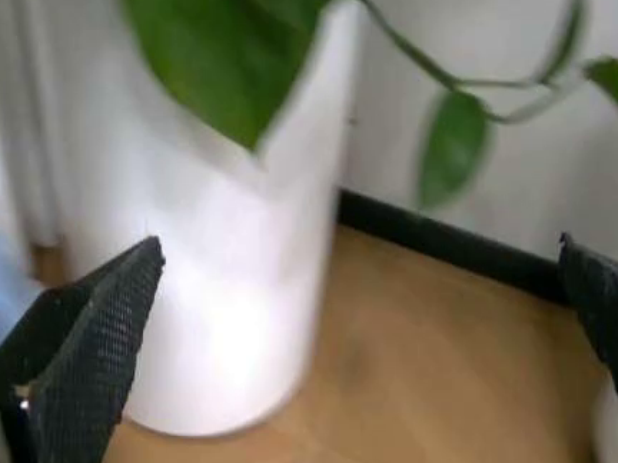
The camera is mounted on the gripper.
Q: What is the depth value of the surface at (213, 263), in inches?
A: Roughly 19.2 in.
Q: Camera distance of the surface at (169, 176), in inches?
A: 17.4 in.
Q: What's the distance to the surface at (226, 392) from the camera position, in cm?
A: The depth is 57.3 cm.
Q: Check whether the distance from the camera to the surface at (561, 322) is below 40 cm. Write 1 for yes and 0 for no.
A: 0
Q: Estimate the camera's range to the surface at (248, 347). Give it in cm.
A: Close to 55.6 cm.
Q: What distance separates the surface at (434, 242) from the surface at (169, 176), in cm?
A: Estimated: 62.2 cm.
